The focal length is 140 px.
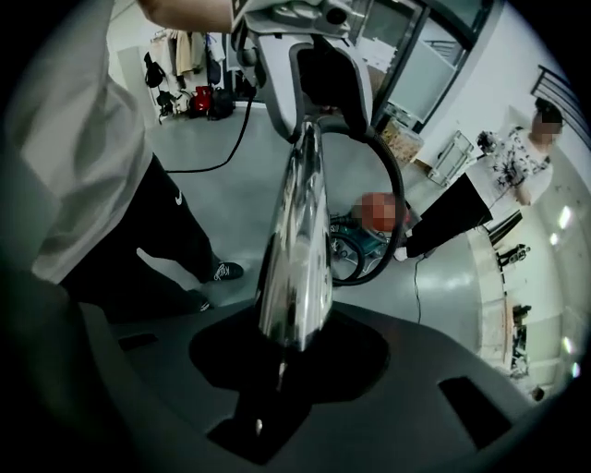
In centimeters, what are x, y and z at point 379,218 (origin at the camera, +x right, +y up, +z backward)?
(45.0, 6.5, -64.3)

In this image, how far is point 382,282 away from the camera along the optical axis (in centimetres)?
92.3

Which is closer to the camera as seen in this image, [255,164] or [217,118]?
[255,164]

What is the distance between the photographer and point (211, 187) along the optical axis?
1065 millimetres

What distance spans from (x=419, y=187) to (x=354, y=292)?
2.12 m

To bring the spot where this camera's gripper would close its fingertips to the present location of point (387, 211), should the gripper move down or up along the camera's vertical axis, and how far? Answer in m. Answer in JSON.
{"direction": "up", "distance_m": 0.158}

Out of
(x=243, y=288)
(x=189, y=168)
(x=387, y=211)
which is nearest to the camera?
(x=387, y=211)

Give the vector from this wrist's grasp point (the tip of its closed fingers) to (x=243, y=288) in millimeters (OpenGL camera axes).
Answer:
(-281, -289, -668)

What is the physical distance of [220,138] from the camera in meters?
1.42

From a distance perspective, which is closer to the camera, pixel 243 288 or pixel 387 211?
pixel 387 211

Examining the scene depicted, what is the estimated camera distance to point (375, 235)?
0.68 metres

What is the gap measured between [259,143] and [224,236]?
1.18 metres

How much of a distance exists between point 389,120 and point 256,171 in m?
2.60

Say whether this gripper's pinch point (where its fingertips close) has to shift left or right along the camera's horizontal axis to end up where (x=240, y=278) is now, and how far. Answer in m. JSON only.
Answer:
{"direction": "left", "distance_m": 0.305}

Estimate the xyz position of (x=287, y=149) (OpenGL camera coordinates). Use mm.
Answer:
(-46, 937, -1463)

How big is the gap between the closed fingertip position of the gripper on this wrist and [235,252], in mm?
839

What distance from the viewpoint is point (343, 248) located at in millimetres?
882

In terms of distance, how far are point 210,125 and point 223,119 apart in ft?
0.78

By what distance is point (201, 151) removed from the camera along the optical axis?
126.9 centimetres

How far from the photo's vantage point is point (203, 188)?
104.8 centimetres

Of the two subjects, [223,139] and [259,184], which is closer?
[259,184]

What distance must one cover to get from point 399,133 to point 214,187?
2.65 metres

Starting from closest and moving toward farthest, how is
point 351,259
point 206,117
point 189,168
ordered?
1. point 351,259
2. point 189,168
3. point 206,117

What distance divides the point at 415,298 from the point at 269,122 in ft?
8.94

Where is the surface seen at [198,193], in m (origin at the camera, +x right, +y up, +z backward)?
(-0.778, 0.314, -1.017)

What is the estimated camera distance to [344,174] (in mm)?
1412

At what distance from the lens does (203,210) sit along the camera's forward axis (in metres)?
0.95
